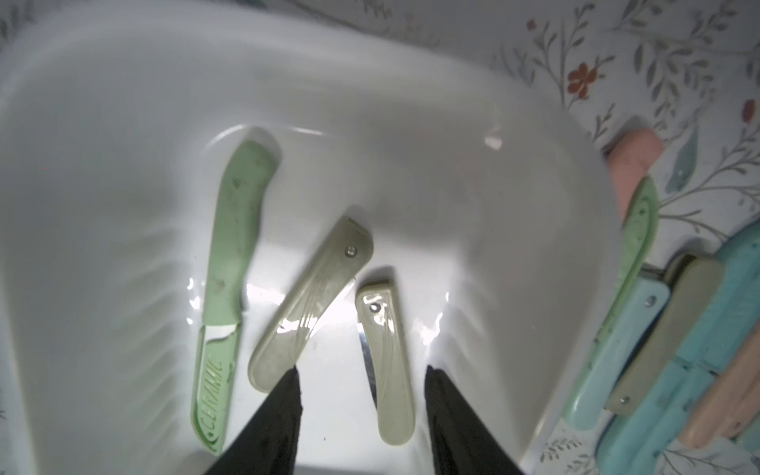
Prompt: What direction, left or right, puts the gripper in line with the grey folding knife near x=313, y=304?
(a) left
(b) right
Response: a

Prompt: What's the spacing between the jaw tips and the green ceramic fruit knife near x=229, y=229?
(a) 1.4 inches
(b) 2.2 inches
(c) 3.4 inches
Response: c

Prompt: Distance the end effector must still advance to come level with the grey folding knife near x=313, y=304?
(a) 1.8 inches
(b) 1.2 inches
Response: a

